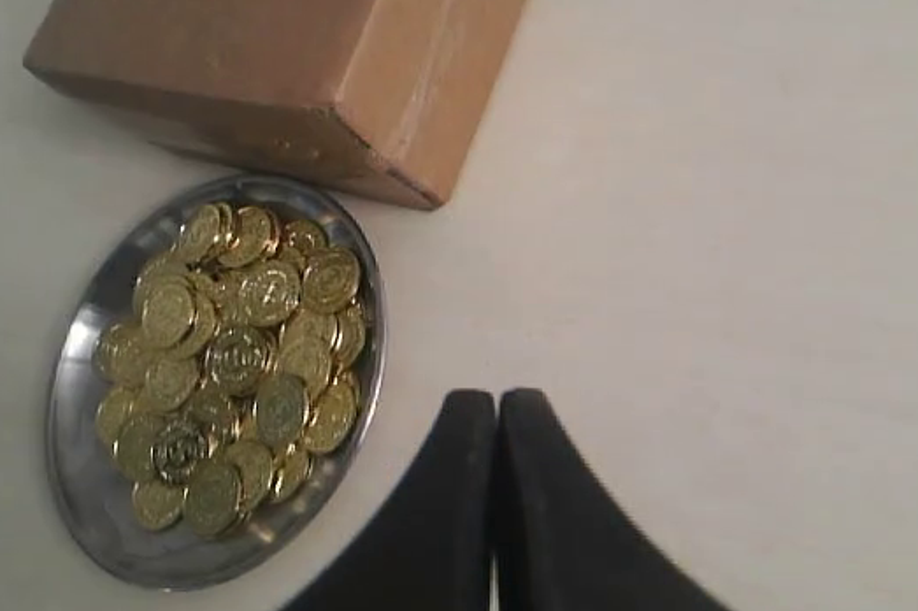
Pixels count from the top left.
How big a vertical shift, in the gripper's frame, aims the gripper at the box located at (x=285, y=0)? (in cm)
up 2.8 centimeters
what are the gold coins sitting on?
an oval metal tray
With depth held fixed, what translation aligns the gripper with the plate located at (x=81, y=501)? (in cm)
left 20.3 centimeters and down 21.6 centimeters
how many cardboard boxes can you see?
There is one cardboard box.
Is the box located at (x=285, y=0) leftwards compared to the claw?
yes
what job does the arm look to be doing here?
probably picking up or moving coins
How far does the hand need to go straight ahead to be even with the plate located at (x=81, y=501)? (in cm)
26.1 centimeters
